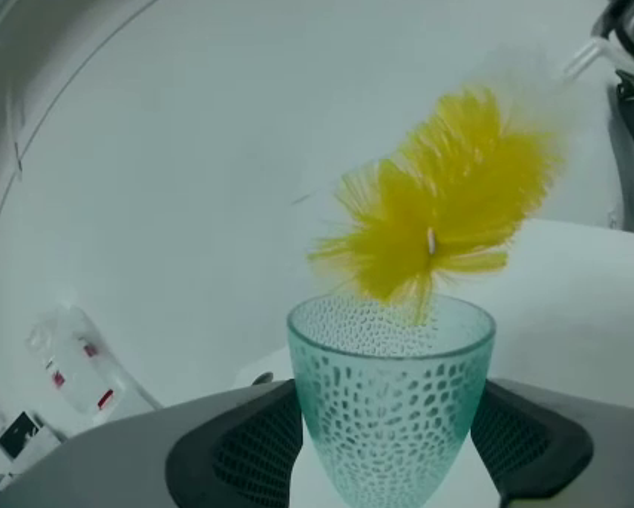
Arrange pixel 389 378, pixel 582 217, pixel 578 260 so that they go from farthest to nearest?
pixel 582 217
pixel 578 260
pixel 389 378

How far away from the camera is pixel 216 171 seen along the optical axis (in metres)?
0.70

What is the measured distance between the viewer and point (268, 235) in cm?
72.5

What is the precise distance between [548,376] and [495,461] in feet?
0.70

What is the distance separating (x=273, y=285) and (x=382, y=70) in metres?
0.79

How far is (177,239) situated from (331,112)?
63.7 centimetres

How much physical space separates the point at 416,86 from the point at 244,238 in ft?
2.44

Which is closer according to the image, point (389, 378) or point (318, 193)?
point (389, 378)

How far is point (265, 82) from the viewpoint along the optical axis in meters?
0.64

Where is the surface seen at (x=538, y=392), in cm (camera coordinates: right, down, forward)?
(6.6, 4.4, 4.0)

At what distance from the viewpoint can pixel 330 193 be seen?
69.0cm

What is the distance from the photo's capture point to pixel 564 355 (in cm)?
13.6

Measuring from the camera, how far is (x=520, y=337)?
0.653 feet

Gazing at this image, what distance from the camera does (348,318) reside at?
95mm

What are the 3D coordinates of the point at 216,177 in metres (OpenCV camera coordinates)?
(-0.321, -0.237, 0.702)

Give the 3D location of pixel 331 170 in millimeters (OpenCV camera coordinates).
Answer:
(38, -256, 676)

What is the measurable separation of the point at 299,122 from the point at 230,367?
2.943 feet

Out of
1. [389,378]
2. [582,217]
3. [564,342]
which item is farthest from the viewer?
[582,217]

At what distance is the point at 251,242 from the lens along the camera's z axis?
28.88 inches

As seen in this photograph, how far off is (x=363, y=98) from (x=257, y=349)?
0.93 metres

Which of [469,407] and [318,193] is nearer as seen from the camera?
[469,407]

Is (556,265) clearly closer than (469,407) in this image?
No

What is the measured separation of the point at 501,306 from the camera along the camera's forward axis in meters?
0.27
